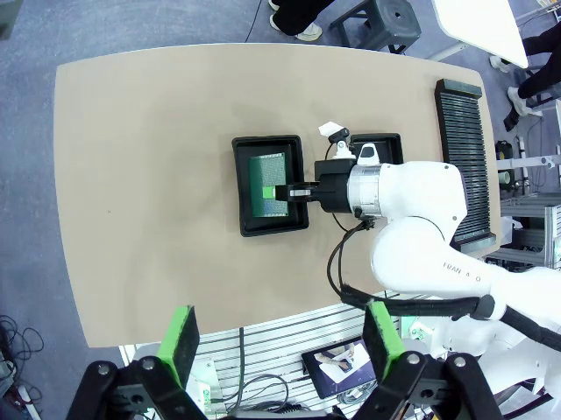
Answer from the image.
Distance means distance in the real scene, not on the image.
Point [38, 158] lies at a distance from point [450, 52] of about 193.5 cm.
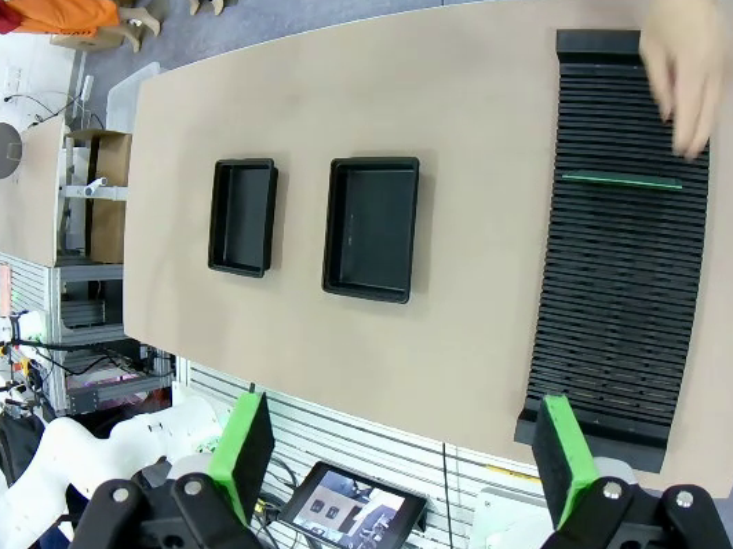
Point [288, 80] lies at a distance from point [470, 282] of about 44.6 cm.
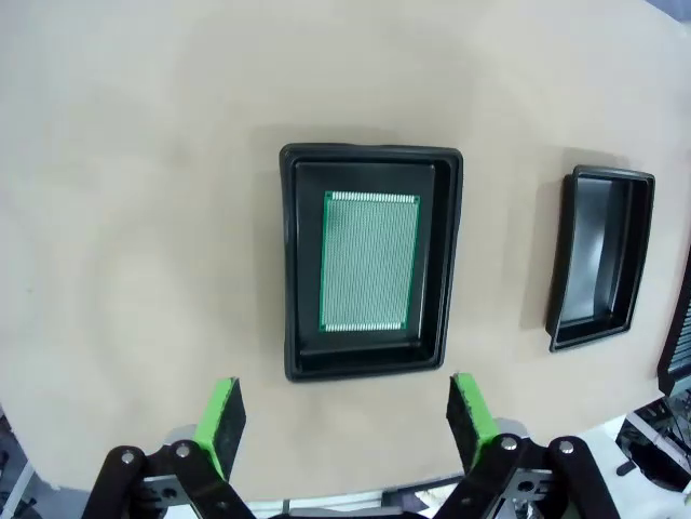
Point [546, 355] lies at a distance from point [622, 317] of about 11.1 cm.
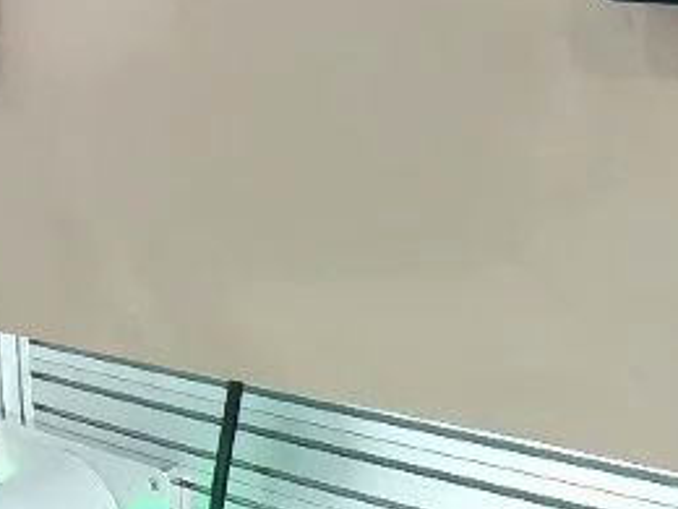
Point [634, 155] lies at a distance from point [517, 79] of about 5.9 cm.
